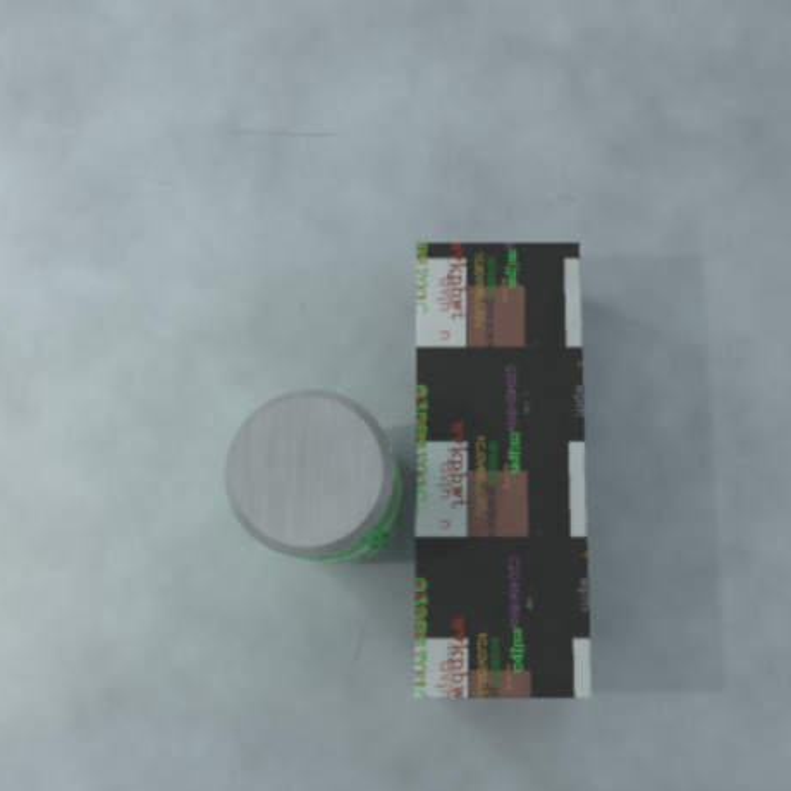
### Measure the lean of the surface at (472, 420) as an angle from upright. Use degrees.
approx. 90 degrees

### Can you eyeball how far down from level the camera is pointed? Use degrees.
approx. 78 degrees

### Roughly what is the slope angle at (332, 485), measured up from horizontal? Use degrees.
approx. 0 degrees

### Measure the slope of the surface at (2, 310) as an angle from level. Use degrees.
approx. 0 degrees

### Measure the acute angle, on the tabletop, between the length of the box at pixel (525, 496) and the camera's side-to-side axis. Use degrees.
approx. 89 degrees

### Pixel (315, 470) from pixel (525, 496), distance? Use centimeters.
approx. 10 cm

